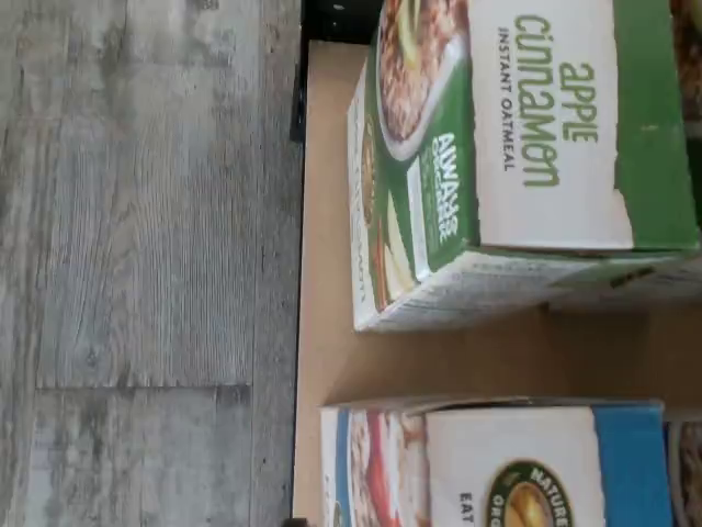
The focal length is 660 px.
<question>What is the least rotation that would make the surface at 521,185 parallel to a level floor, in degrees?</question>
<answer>3 degrees.</answer>
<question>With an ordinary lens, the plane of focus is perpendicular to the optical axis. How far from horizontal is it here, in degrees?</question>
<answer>14 degrees.</answer>
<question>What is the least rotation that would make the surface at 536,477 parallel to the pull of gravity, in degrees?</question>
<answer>87 degrees.</answer>
